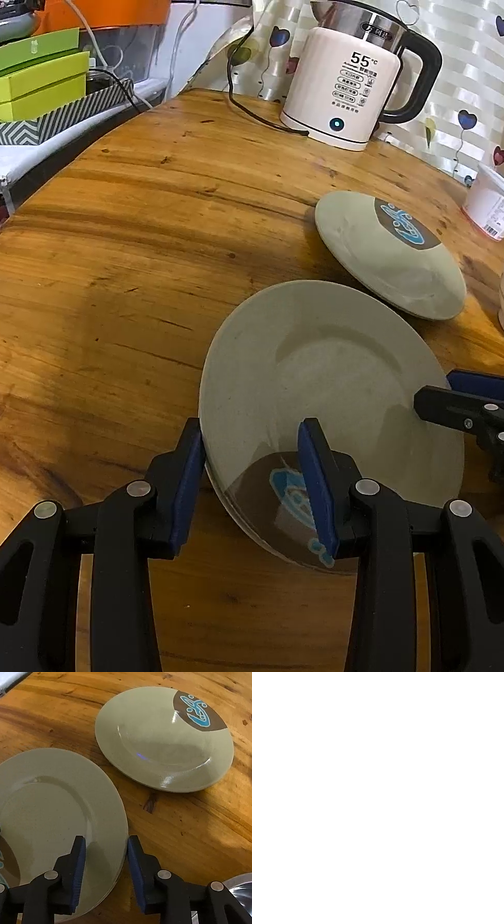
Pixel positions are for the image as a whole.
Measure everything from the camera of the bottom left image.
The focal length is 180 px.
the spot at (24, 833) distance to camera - 0.130 meters
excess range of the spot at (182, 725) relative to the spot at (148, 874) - 0.101 meters
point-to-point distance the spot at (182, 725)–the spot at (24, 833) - 0.195 meters
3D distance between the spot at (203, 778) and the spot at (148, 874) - 0.104 meters
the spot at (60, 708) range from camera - 0.211 meters
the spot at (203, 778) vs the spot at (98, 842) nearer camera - the spot at (98, 842)
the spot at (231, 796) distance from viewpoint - 0.158 meters
